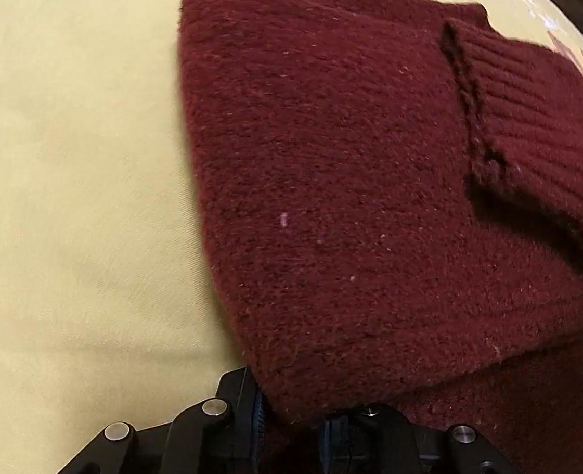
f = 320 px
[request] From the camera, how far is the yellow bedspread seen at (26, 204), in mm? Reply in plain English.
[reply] The distance between the lens and the yellow bedspread seen at (26, 204) is 94 millimeters.
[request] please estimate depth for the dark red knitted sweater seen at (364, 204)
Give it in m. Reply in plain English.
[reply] The dark red knitted sweater seen at (364, 204) appears at a camera distance of 0.102 meters.
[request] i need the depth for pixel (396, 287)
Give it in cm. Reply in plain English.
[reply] The camera sees pixel (396, 287) at a depth of 9.5 centimeters.
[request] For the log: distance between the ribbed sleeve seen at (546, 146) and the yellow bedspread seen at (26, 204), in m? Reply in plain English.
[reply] The estimated distance from the yellow bedspread seen at (26, 204) to the ribbed sleeve seen at (546, 146) is 0.222 meters.
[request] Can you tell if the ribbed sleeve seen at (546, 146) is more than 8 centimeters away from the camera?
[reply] Yes.
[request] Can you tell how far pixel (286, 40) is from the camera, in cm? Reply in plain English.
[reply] From where the picture was taken, pixel (286, 40) is about 11.6 centimeters away.
